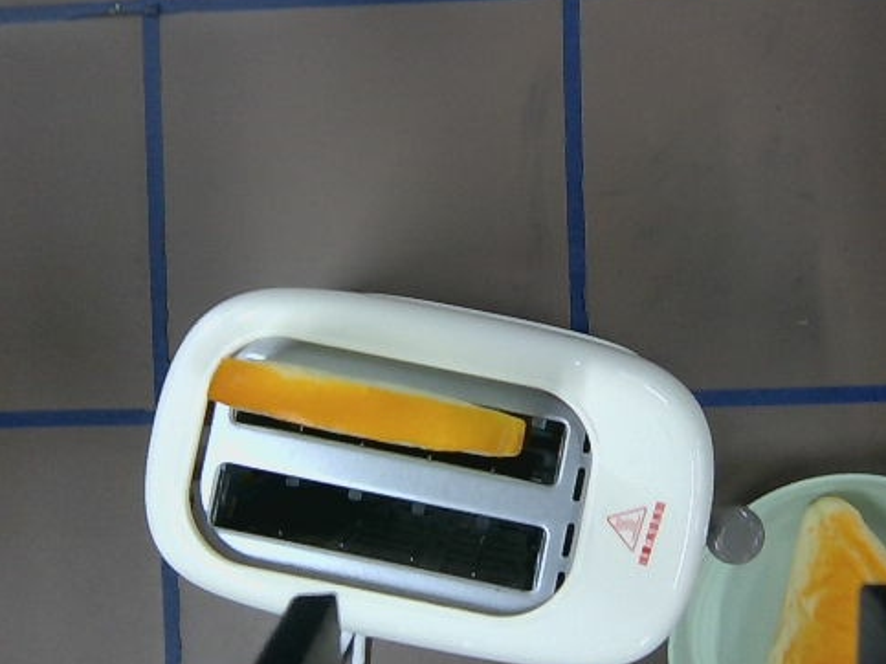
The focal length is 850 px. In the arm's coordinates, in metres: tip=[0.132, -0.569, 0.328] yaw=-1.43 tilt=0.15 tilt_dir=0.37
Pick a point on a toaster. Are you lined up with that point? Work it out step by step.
Toaster: at (553, 554)
Spot straight below the gripper: (578, 460)
Error right in the picture ≈ -0.011 m
Error up in the picture ≈ -0.036 m
Picture right, in the arm's axes = (cos(yaw), sin(yaw)) = (cos(-1.43), sin(-1.43)) = (0.140, -0.990)
Picture up, in the arm's axes = (-sin(yaw), cos(yaw)) = (0.990, 0.140)
Move = error right * picture right + error up * picture up = -0.011 * (0.140, -0.990) + (-0.036) * (0.990, 0.140) = (-0.037, 0.006) m
Target = tip + move = (0.132, -0.569) + (-0.037, 0.006) = (0.095, -0.563) m
Length of the move = sqrt((-0.037)^2 + 0.006^2) = 0.037 m
Lined up (within 0.02 m)? 0.037 >= 0.02, so no
